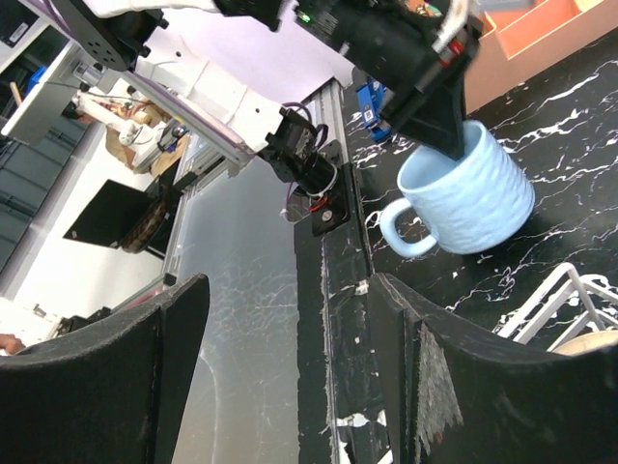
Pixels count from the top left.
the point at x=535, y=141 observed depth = 0.423 m.
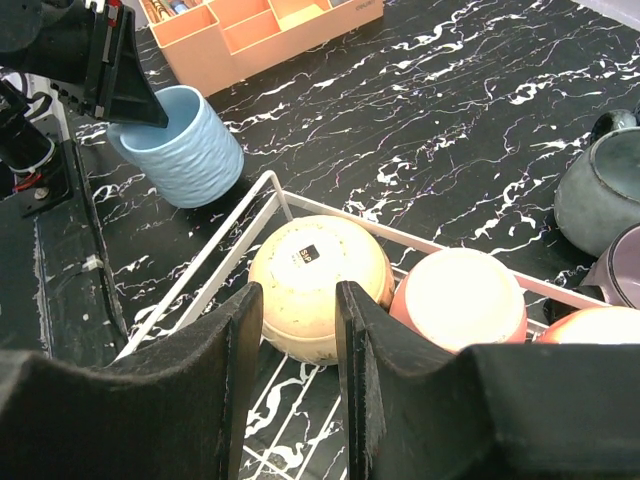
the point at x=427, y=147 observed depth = 0.449 m.
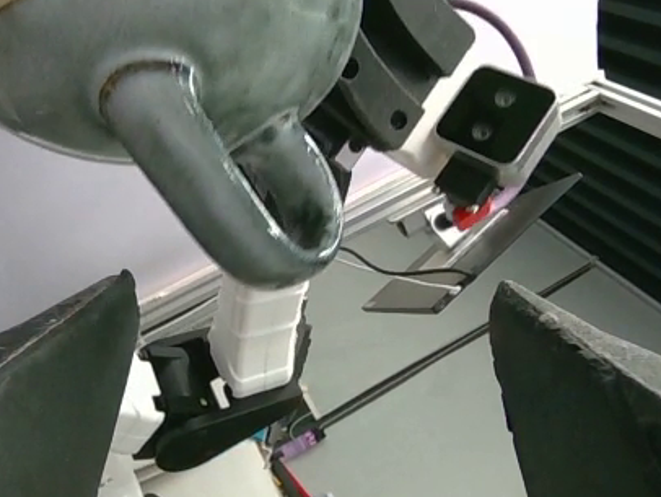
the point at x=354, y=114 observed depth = 0.239 m.
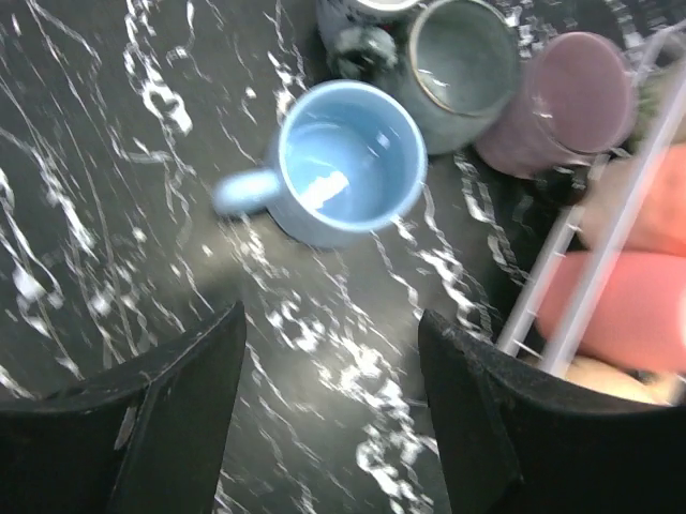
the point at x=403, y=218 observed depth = 0.350 m.
